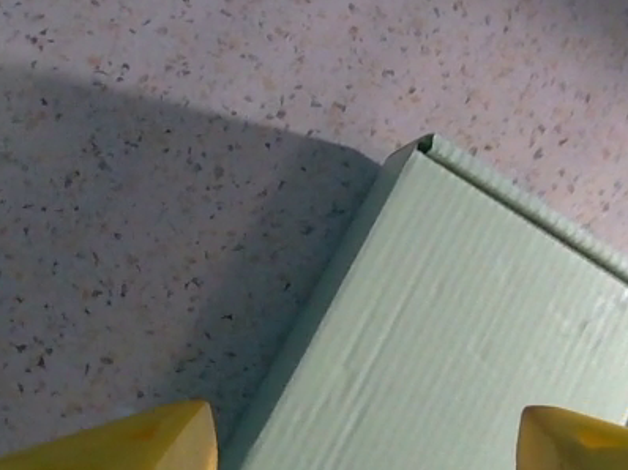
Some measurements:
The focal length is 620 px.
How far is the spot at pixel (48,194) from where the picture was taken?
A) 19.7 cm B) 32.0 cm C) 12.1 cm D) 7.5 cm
A)

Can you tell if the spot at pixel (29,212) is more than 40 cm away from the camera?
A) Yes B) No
B)

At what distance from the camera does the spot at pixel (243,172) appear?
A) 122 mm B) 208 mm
B)

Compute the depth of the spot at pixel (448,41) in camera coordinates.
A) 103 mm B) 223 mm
B)

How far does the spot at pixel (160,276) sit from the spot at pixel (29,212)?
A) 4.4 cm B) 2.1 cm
A)

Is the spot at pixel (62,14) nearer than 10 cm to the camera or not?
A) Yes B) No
B)

